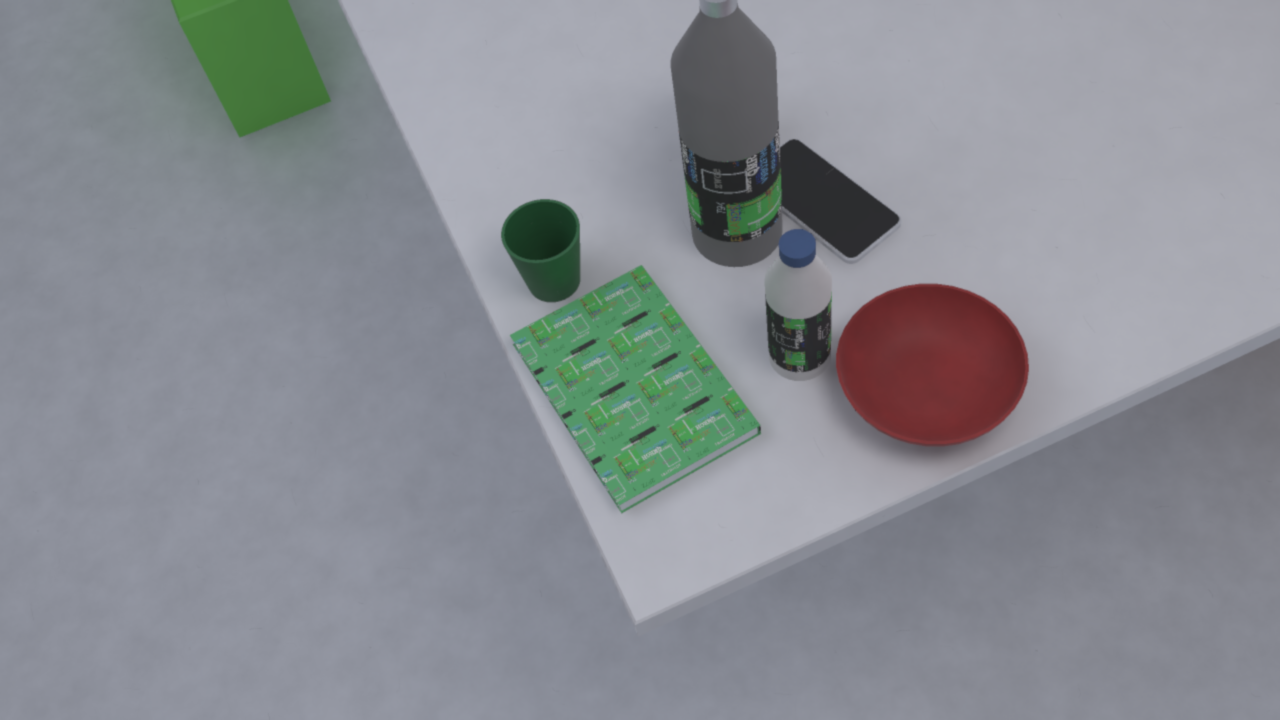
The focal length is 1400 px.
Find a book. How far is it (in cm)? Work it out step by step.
Pixel: (634, 387)
Opposite edges: (567, 428), (699, 343)
Size in the image = sqrt((699 - 567)**2 + (428 - 343)**2) = 157 px
True size ~ 14.3 cm
Depth = focal length * true size / size in the image = 1400 * 14.3 / 157 = 127.5 cm
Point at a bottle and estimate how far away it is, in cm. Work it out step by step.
Pixel: (798, 308)
Opposite edges: (766, 305), (831, 305)
Size in the image = 831 - 766 = 65 px
True size ~ 5.4 cm
Depth = focal length * true size / size in the image = 1400 * 5.4 / 65 = 116.3 cm
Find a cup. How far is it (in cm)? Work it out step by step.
Pixel: (545, 240)
Opposite edges: (539, 199), (542, 300)
Size in the image = sqrt((542 - 539)**2 + (300 - 199)**2) = 101 px
True size ~ 9.4 cm
Depth = focal length * true size / size in the image = 1400 * 9.4 / 101 = 130.3 cm
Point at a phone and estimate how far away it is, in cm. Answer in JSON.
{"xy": [832, 204], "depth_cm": 135.2}
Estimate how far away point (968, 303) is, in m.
1.248
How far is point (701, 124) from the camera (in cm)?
117.3
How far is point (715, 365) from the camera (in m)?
1.261
